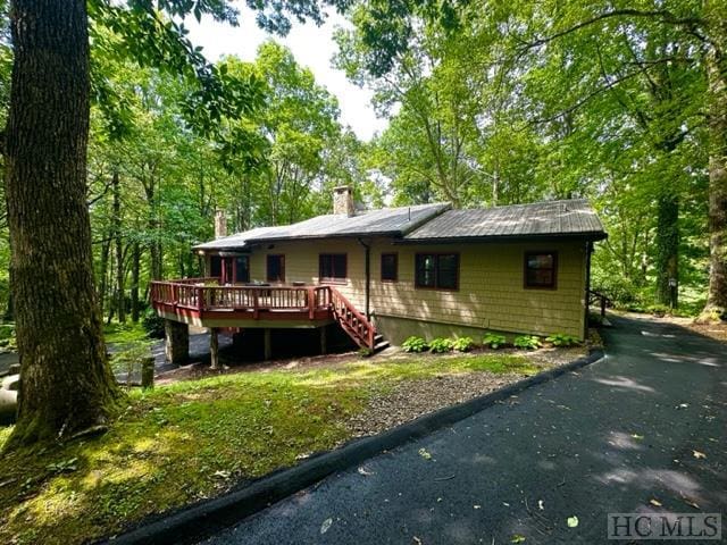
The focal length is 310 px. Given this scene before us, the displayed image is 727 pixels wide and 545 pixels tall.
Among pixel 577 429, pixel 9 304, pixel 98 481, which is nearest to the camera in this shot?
pixel 98 481

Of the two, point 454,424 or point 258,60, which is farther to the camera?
point 258,60

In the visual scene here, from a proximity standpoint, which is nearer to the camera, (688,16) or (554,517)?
(554,517)

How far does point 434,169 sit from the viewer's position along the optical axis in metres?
23.1

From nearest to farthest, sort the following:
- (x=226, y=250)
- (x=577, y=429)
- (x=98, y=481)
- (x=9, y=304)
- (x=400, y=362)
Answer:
1. (x=98, y=481)
2. (x=577, y=429)
3. (x=400, y=362)
4. (x=226, y=250)
5. (x=9, y=304)

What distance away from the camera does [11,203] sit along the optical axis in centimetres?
255

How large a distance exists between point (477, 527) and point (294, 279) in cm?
1211

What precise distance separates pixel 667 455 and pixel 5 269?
88.6 ft

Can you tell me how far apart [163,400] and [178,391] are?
61cm

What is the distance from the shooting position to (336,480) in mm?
2533

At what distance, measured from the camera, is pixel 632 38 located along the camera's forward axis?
11.5m

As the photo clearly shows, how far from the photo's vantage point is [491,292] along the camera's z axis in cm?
895

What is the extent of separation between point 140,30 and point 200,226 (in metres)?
15.2

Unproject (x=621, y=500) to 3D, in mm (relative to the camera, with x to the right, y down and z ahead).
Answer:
(1959, 1726, 2373)

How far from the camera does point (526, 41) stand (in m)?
8.22

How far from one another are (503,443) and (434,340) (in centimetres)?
645

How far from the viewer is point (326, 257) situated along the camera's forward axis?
1248cm

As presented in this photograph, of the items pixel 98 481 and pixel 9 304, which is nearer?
pixel 98 481

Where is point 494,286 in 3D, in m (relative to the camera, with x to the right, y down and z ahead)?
(3.72, 0.40, 8.88)

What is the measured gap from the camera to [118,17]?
4.12m

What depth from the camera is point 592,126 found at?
12.6 metres

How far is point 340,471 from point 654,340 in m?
9.72

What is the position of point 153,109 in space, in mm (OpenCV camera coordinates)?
(-12614, -9811, 18844)
